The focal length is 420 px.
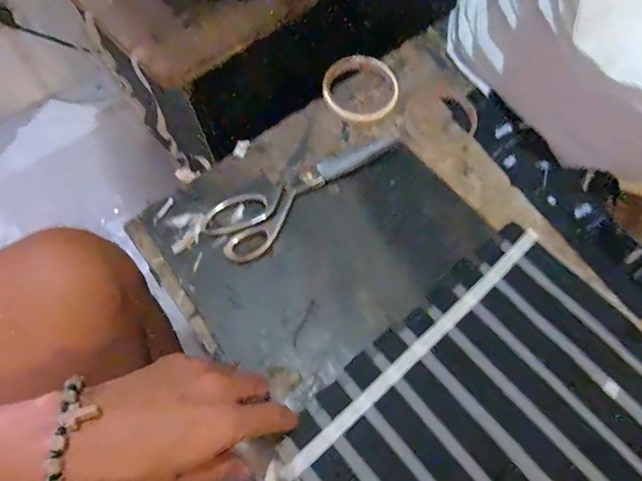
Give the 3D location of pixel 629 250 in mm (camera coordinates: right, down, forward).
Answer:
(312, 10, 426)

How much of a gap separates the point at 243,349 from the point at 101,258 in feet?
0.487

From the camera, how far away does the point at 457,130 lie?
0.494 meters

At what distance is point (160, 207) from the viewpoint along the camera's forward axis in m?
0.445

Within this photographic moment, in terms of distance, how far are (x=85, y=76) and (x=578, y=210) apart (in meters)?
0.995

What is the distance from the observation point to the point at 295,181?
45.8 centimetres

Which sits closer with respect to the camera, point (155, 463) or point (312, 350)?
point (155, 463)

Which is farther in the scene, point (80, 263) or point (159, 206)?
point (159, 206)

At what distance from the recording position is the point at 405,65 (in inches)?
20.71

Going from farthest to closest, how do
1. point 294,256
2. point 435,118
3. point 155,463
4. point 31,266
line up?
point 435,118
point 294,256
point 31,266
point 155,463

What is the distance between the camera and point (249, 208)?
17.52 inches

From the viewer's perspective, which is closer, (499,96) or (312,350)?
(312,350)

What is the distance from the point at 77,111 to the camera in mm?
994

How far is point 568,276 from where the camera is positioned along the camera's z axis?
42.6cm

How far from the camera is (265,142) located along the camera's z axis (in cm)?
48.6

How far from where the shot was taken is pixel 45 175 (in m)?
0.989

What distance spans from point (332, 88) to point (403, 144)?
0.368 feet

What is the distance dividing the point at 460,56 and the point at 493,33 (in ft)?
0.140

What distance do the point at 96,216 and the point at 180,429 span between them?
0.980 meters

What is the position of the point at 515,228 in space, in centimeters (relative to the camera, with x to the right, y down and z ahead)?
(20.7, -1.2, 44.9)

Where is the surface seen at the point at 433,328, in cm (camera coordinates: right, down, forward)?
(10.7, 8.4, 39.8)

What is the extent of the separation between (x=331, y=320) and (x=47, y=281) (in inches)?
9.60

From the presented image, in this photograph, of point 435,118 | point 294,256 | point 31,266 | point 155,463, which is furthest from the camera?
point 435,118
